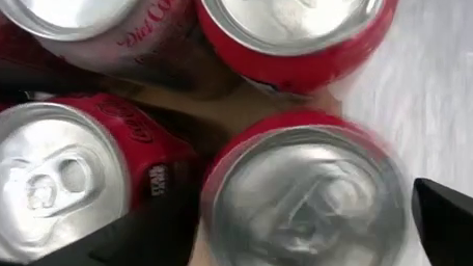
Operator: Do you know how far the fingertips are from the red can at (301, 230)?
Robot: 0.018 meters
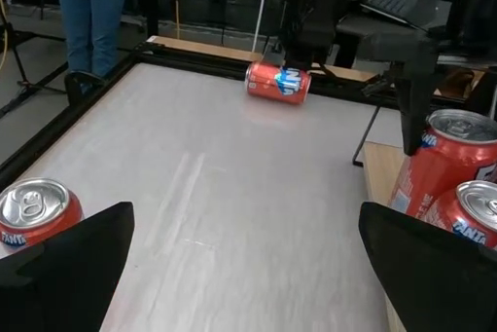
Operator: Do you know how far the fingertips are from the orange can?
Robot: 0.194 meters
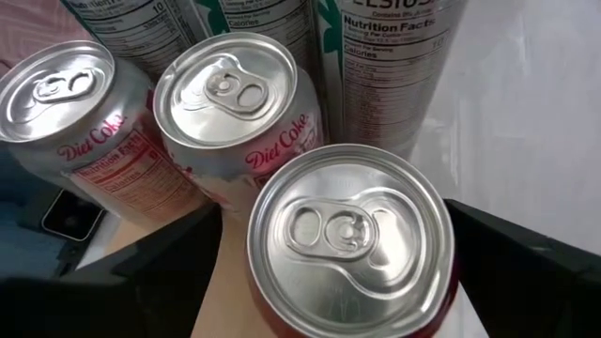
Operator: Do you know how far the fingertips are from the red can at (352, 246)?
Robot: 0.027 meters
